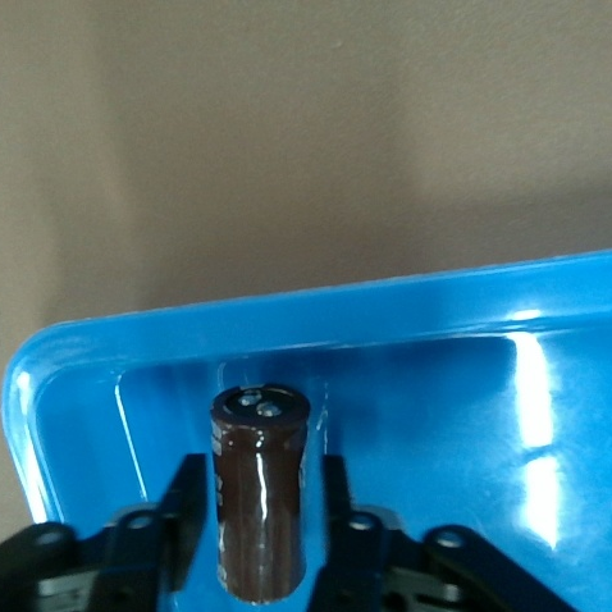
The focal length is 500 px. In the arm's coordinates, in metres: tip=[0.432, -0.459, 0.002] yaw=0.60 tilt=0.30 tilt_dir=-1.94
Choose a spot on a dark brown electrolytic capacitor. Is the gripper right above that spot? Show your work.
Dark brown electrolytic capacitor: pixel (257, 499)
Spot straight below the gripper: (262, 500)
Error right in the picture ≈ 0.006 m
Error up in the picture ≈ 0.016 m
Picture right, in the arm's axes = (cos(yaw), sin(yaw)) = (cos(0.60), sin(0.60)) = (0.825, 0.565)
Picture up, in the arm's axes = (-sin(yaw), cos(yaw)) = (-0.565, 0.825)
Move = error right × picture right + error up × picture up = 0.006 × (0.825, 0.565) + 0.016 × (-0.565, 0.825) = (-0.004, 0.017) m
Goal = tip + move = (0.432, -0.459) + (-0.004, 0.017) = (0.428, -0.442) m
Length of the move = √((-0.004)² + 0.017²) = 0.017 m
Lined up (within 0.02 m)? 0.017 < 0.02, so yes
